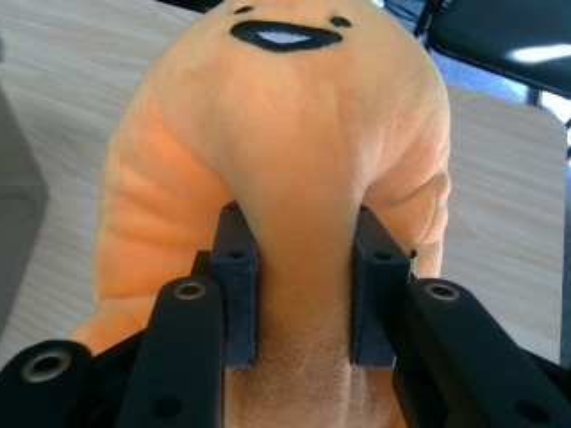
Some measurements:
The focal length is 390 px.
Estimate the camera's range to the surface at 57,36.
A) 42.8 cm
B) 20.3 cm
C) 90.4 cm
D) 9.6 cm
A
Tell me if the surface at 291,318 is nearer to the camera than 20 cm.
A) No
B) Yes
B
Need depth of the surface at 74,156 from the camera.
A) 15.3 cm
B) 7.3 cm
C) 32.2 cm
C
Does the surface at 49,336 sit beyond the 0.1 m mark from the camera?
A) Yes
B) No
A
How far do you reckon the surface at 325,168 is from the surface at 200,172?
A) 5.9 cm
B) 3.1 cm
B
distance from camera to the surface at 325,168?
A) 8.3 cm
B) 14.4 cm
A
